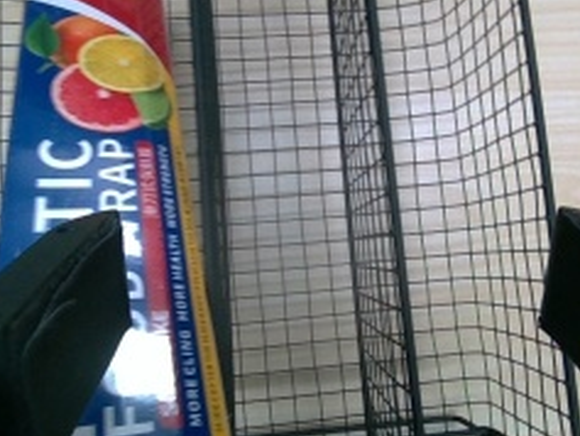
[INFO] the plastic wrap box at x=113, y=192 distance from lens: 0.147 metres
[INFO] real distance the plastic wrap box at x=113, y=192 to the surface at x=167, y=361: 0.051 metres
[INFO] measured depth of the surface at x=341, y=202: 0.323 metres
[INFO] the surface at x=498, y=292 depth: 0.328 metres
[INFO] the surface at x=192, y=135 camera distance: 0.313 metres
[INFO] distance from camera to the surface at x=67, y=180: 0.144 metres
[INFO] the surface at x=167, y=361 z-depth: 0.124 metres
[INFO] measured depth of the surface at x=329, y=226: 0.321 metres
